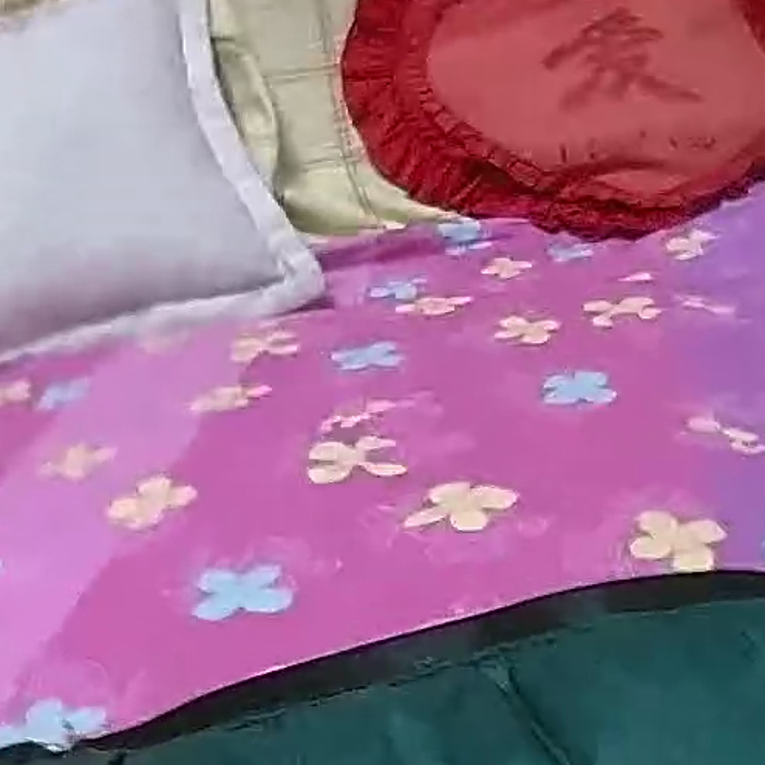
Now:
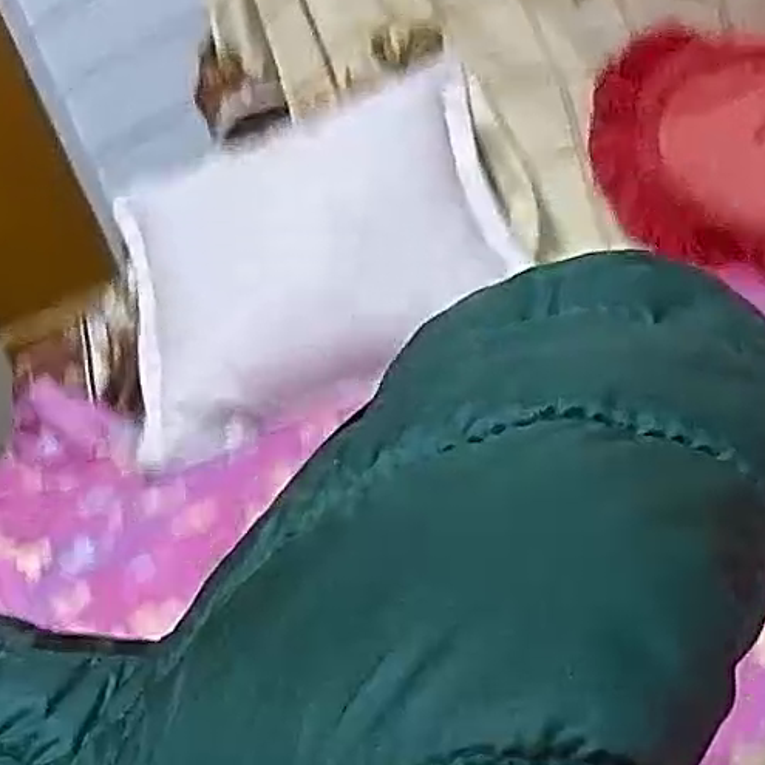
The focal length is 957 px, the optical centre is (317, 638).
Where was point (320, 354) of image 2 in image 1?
[5, 304]
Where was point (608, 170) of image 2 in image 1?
[361, 92]
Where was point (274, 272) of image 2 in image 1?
out of view
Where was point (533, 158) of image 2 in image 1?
[275, 74]
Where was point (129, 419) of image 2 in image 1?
out of view
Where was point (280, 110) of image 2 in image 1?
out of view
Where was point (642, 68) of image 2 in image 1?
out of view
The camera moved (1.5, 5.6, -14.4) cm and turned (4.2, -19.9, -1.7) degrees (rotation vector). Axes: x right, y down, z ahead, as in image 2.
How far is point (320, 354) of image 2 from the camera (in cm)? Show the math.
Same point in image 1: (5, 304)
Lens distortion: too large to triangulate
Estimated depth ~ 83.8 cm
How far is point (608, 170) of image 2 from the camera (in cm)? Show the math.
Same point in image 1: (361, 92)
Lens distortion: too large to triangulate
Estimated depth ~ 88.7 cm
